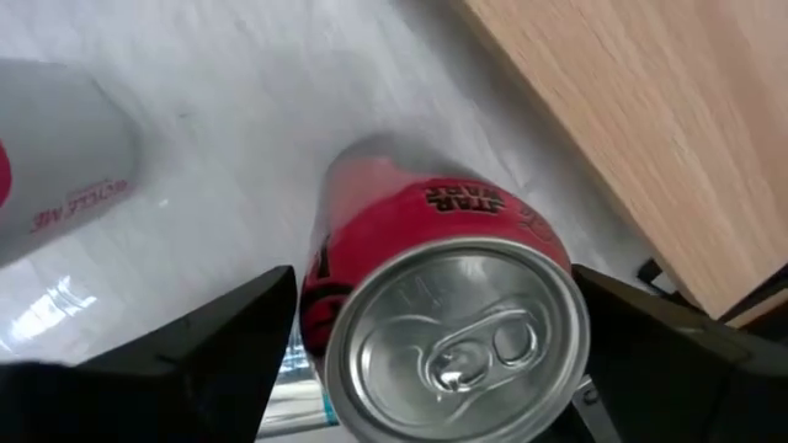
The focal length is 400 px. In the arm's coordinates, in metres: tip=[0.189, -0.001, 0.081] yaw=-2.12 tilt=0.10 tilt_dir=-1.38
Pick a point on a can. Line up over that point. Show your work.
Can: at (445, 318)
Where the gripper would land: (428, 289)
Error right in the picture ≈ -0.001 m
Error up in the picture ≈ 0.007 m, after correcting for the viewing angle (in raw pixels, the point is below the landing spot)
Picture right, in the arm's axes = (cos(yaw), sin(yaw)) = (cos(-2.12), sin(-2.12)) = (-0.522, -0.853)
Picture up, in the arm's axes = (-sin(yaw), cos(yaw)) = (0.853, -0.522)
Move = error right × picture right + error up × picture up = -0.001 × (-0.522, -0.853) + 0.007 × (0.853, -0.522) = (0.006, -0.003) m
Goal = tip + move = (0.189, -0.001) + (0.006, -0.003) = (0.195, -0.004) m
Length of the move = √(0.006² + (-0.003)²) = 0.007 m
Lined up already (within 0.02 m)? 0.007 < 0.02, so yes
